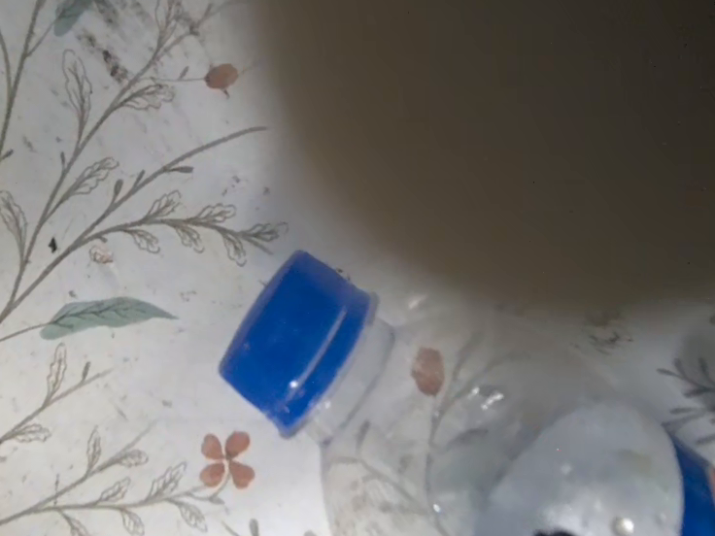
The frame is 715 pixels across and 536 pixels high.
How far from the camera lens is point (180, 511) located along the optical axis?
0.555 feet

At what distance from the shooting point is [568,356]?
0.576 feet

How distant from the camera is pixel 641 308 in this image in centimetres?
17.6

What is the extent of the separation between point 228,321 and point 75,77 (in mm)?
71

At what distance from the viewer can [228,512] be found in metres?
0.171

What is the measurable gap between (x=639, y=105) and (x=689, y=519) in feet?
0.290

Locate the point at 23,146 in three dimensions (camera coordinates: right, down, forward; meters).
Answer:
(-0.087, -0.029, 0.154)

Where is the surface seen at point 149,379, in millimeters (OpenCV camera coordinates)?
(-55, 27, 164)

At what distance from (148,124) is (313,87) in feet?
0.140

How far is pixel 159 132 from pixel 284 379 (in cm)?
7.1

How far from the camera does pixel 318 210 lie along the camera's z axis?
0.540 feet

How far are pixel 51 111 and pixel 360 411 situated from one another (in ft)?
0.349

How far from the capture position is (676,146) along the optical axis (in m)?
0.173

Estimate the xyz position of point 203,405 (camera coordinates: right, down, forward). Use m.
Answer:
(-0.041, 0.033, 0.167)

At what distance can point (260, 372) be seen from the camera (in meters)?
0.125

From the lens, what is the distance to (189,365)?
0.165 meters

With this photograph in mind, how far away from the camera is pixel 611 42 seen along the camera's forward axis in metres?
0.168
